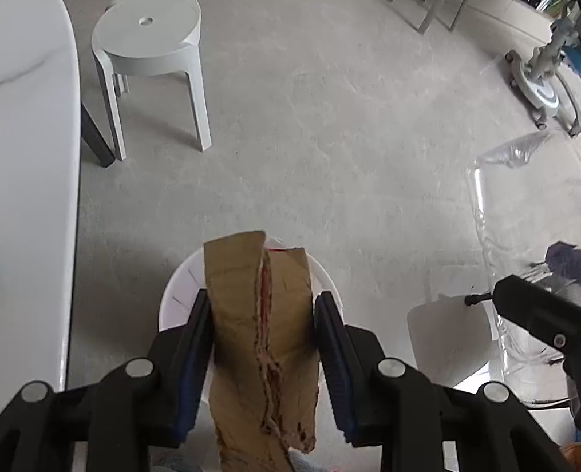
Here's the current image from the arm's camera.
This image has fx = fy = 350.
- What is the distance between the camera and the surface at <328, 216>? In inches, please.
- It's roughly 43.5 inches from the lens.
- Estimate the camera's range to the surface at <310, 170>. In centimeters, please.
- Its depth is about 114.2 centimeters.
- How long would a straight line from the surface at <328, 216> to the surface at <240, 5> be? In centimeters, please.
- Roughly 106.1 centimeters in a straight line.
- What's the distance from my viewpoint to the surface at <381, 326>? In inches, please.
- 40.8 inches or so.
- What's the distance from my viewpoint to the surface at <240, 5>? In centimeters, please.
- It's 133.7 centimeters away.
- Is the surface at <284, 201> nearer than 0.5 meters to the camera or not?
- No.
